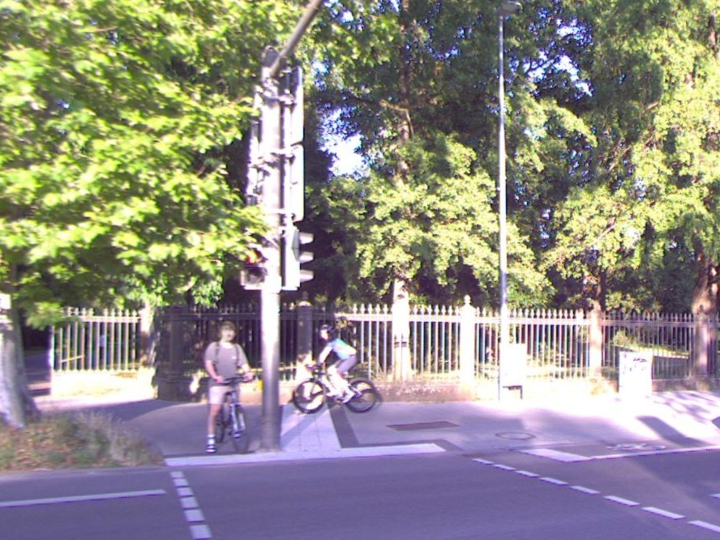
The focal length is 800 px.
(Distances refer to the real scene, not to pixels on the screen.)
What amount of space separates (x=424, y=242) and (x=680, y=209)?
6.76m

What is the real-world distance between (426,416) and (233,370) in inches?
165

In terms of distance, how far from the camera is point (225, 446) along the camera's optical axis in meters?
11.8

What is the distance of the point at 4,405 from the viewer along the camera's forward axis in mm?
11336

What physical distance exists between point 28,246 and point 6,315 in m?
0.97

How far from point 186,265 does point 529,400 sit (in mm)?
7725

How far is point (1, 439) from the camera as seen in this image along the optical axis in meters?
10.6

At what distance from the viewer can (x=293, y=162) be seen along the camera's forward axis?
39.5 ft

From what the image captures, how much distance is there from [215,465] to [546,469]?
160 inches

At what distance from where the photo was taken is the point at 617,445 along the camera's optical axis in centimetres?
1146

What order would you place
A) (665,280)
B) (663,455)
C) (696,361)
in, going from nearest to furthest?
(663,455)
(696,361)
(665,280)

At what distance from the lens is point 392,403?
16.1m

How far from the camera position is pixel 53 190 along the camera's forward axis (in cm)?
938

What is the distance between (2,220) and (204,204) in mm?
2522

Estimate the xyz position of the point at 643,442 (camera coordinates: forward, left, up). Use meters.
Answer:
(11.65, -4.34, -2.54)

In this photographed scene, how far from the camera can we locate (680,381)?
797 inches

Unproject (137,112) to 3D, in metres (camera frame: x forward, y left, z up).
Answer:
(10.60, 2.67, 1.85)

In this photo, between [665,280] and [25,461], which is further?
[665,280]

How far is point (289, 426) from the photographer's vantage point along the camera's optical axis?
530 inches

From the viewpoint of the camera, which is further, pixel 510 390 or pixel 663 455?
pixel 510 390

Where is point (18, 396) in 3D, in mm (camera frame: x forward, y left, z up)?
(11701, 4545, -1667)

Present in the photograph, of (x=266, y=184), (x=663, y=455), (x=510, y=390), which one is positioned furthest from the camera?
(x=510, y=390)

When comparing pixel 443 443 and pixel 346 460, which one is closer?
pixel 346 460
